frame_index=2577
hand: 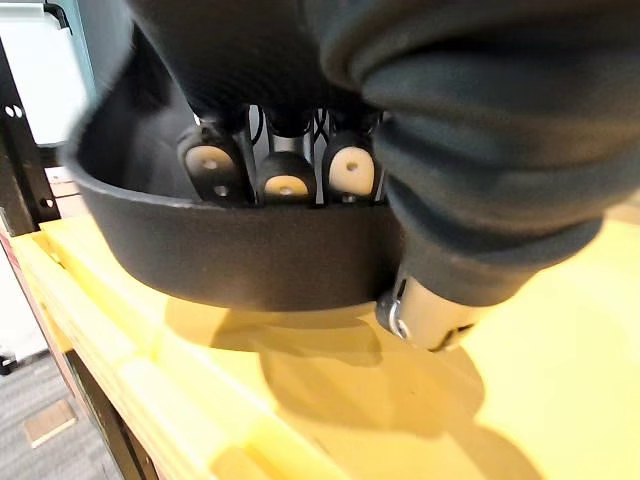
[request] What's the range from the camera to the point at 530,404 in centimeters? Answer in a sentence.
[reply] The distance between the lens and the point at 530,404 is 11.4 cm.
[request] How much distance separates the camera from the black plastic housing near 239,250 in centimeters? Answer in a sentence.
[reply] The depth at the black plastic housing near 239,250 is 9.3 cm.
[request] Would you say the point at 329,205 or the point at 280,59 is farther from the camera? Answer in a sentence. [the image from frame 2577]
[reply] From the camera's viewpoint, the farther of the point at 329,205 and the point at 280,59 is the point at 329,205.
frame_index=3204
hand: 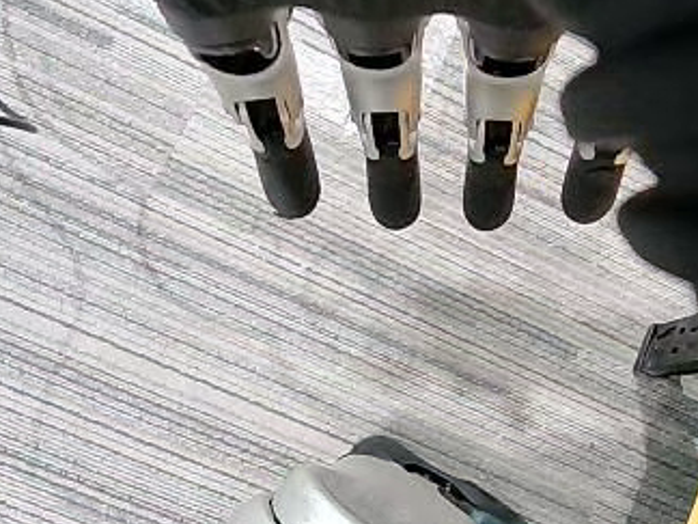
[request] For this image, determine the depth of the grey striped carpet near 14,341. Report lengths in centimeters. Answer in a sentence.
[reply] The grey striped carpet near 14,341 sits 56.0 cm from the camera.
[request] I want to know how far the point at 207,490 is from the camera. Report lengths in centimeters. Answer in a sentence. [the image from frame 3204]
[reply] The point at 207,490 is at a depth of 53.1 cm.
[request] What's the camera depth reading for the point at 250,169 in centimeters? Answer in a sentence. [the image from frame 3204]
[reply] The estimated depth of the point at 250,169 from the camera is 57.9 cm.
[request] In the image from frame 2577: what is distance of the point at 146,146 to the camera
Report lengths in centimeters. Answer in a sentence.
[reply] From the look of it, the point at 146,146 is 15.3 cm from the camera.
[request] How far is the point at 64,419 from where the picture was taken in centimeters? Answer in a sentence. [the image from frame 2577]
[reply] From the look of it, the point at 64,419 is 91.5 cm from the camera.
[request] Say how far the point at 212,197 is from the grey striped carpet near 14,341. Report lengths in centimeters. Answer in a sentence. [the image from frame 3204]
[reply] The distance from the point at 212,197 to the grey striped carpet near 14,341 is 19.1 cm.
